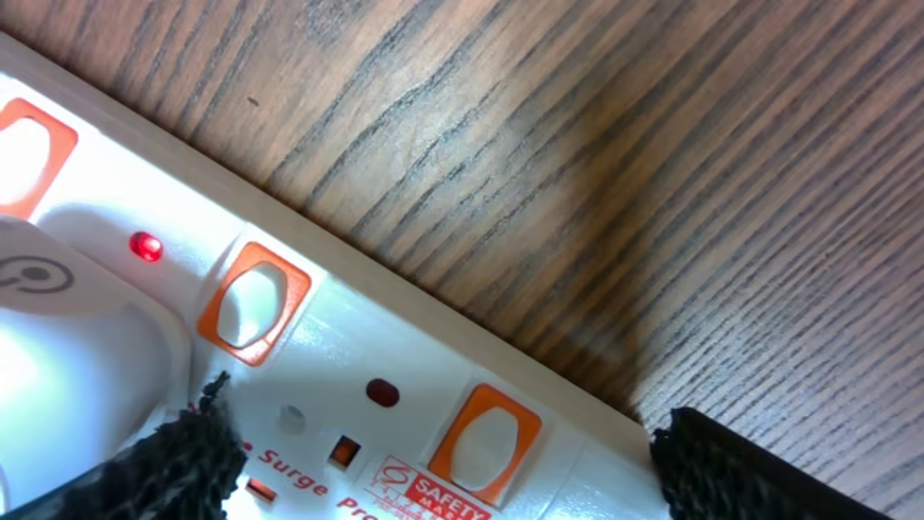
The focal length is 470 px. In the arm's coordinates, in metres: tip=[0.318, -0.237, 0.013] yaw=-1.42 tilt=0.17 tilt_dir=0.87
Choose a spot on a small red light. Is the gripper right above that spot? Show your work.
Small red light: at (146, 246)
Where the gripper would land: (456, 430)
Error right in the image ≈ -0.060 m
Error up in the image ≈ 0.037 m
Image right, in the arm's axes = (cos(yaw), sin(yaw)) = (cos(-1.42), sin(-1.42)) = (0.150, -0.989)
Image up, in the arm's axes = (-sin(yaw), cos(yaw)) = (0.989, 0.150)
Move = error right × image right + error up × image up = -0.060 × (0.150, -0.989) + 0.037 × (0.989, 0.150) = (0.028, 0.065) m
New position = tip + move = (0.318, -0.237) + (0.028, 0.065) = (0.346, -0.172) m
Distance to move = √(0.028² + 0.065²) = 0.071 m
Lined up (within 0.02 m)? 0.071 ≥ 0.02, so no
